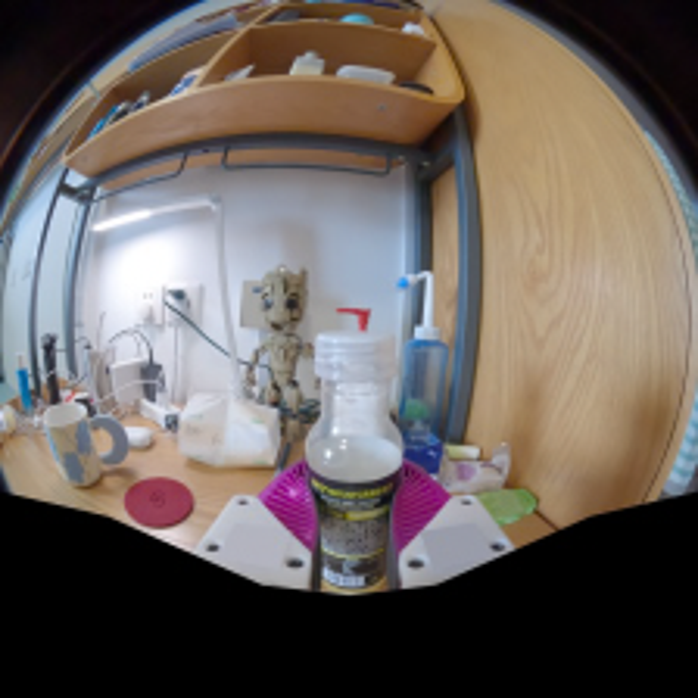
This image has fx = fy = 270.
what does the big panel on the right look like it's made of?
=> wood, or something wood-look
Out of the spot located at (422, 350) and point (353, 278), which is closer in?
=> the spot located at (422, 350)
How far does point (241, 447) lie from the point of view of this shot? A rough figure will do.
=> 299 millimeters
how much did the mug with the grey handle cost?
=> can't tell from the photo
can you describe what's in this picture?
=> a gripper with pink pads is at a clear bottle with a dark label on a cluttered desk, with a mug, a red disc, a small figure and a blue bottle around it and a wooden shelf above.
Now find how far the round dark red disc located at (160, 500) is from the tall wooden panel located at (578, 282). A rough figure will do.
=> 478 millimeters
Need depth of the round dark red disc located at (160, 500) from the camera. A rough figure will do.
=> 197 millimeters
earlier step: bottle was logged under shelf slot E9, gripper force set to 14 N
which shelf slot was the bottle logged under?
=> it was logged under slot E9.
